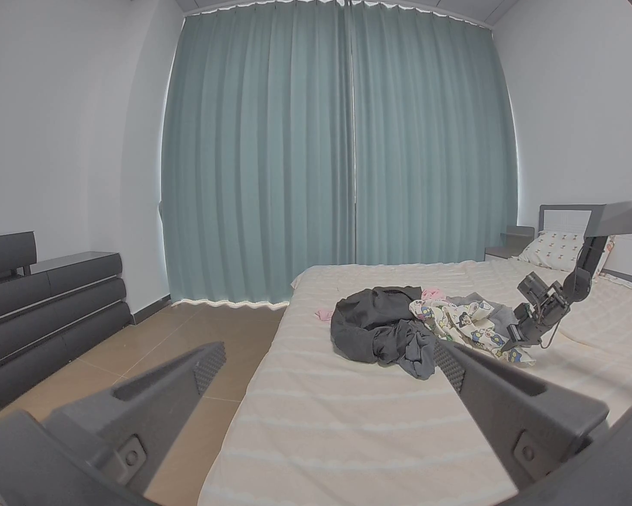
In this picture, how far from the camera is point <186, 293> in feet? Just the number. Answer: 6.3
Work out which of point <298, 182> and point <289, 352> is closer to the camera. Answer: point <289, 352>
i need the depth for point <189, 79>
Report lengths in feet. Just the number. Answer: 4.9
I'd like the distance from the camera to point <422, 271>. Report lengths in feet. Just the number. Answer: 4.2
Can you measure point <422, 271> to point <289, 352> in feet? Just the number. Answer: 3.4
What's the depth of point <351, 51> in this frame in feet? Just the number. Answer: 4.7
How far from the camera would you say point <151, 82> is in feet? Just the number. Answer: 4.2
